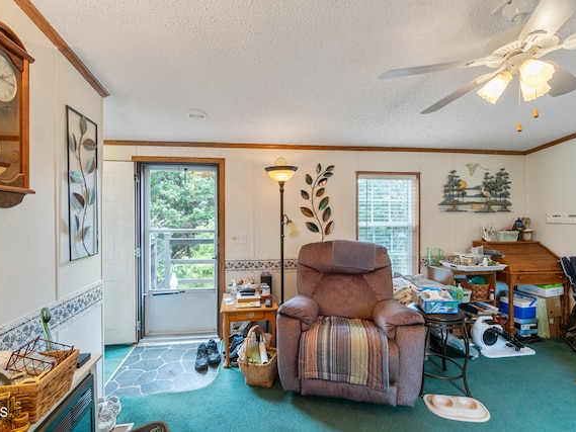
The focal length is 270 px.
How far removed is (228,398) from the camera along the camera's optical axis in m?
2.08

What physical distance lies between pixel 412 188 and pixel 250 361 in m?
2.79

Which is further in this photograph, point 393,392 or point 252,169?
point 252,169

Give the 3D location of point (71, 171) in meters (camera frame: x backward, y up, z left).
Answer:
(-1.50, 0.25, 1.23)

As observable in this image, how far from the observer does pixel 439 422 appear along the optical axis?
1.86 meters

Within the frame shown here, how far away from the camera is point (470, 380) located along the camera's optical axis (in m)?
2.34

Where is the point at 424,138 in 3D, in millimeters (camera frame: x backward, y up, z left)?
(-3089, 870, -1516)

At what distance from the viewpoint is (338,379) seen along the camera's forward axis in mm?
1920

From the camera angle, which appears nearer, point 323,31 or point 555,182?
point 323,31

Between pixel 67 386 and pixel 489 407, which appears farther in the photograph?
pixel 489 407

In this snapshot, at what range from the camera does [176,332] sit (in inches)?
128

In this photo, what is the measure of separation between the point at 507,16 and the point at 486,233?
9.83 ft

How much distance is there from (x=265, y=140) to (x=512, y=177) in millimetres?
3270

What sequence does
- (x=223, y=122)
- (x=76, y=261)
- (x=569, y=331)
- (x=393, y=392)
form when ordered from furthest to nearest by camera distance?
(x=569, y=331) → (x=223, y=122) → (x=393, y=392) → (x=76, y=261)

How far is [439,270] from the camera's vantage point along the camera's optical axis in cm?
320

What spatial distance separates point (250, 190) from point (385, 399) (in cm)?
233

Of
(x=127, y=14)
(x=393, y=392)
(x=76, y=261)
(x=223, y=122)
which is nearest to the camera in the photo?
(x=127, y=14)

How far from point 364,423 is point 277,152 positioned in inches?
105

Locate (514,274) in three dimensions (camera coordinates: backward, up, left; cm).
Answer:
(-306, -64, -246)

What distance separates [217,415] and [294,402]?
559 millimetres

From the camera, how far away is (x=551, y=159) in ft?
11.1

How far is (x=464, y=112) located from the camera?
7.85ft

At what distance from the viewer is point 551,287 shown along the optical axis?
123 inches
